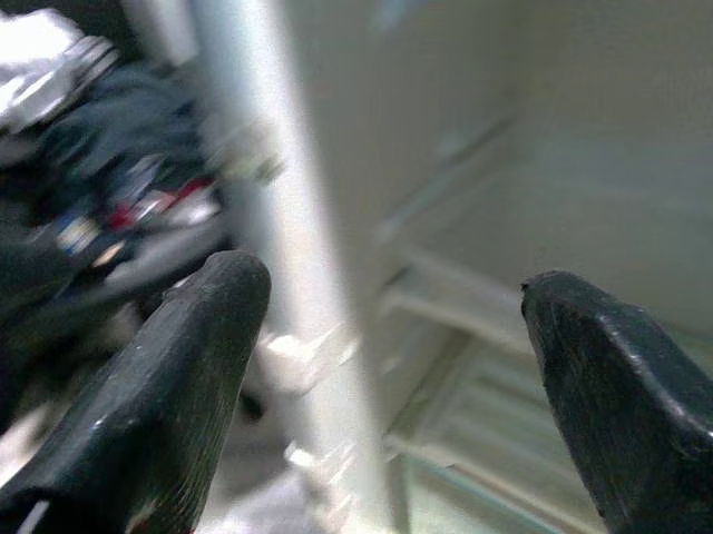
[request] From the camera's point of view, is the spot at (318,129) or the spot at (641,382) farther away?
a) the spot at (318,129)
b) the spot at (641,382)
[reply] a)
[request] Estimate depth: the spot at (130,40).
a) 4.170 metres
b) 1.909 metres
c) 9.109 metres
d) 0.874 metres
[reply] d)
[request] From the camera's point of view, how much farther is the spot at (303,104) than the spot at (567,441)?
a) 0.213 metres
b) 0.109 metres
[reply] b)
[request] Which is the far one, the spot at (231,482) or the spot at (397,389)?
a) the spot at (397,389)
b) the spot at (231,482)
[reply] b)
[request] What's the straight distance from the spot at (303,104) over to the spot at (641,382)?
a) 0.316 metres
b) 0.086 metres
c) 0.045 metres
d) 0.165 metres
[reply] d)
